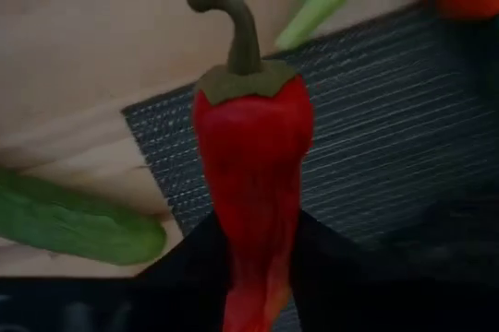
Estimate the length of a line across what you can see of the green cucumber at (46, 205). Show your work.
Actual size ≈ 4.1 cm
Edges: (34, 246), (53, 184)
Apparent size = √((53 - 34)² + (246 - 184)²) = 65 px
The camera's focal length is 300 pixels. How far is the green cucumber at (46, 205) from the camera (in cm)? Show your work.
Distance = focal length × actual size / apparent size = 300 × 4.1 / 65 = 18.9 cm
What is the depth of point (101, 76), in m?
0.18
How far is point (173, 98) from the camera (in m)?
0.19
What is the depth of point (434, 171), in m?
0.22
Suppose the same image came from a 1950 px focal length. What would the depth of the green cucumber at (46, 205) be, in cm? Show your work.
Distance = focal length × actual size / apparent size = 1950 × 4.1 / 65 = 123.0 cm
